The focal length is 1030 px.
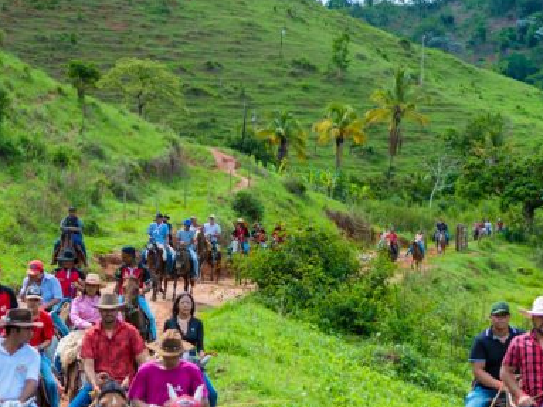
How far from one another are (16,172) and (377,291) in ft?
50.4

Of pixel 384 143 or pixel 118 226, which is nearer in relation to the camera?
pixel 118 226

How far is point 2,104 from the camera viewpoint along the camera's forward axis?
3619cm

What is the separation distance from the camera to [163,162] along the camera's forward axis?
43958mm

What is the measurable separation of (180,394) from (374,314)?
15.2 meters

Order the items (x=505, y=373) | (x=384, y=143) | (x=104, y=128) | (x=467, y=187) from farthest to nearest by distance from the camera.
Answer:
(x=384, y=143) > (x=467, y=187) > (x=104, y=128) > (x=505, y=373)

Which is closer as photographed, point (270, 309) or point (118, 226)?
point (270, 309)

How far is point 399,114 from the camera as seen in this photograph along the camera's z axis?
2429 inches

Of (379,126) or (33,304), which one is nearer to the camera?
(33,304)

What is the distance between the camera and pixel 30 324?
9.19m

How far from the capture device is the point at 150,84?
61.3 m

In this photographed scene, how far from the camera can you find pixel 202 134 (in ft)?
218

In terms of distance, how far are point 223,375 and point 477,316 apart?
12.6 m

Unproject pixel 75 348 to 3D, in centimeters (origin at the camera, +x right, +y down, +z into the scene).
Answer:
(-253, 187, 1325)

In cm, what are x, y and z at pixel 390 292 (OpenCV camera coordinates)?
(285, 214, 2448)

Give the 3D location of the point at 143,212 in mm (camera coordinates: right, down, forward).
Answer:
(-4585, 311, 37031)

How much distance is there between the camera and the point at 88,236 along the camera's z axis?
31349 millimetres

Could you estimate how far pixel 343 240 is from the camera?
26.1m

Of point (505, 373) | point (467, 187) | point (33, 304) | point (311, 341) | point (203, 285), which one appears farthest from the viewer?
point (467, 187)

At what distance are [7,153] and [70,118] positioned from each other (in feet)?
28.0

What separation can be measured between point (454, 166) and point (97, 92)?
77.8 ft

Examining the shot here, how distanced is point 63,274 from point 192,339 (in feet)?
18.4

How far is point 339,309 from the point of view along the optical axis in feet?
76.1
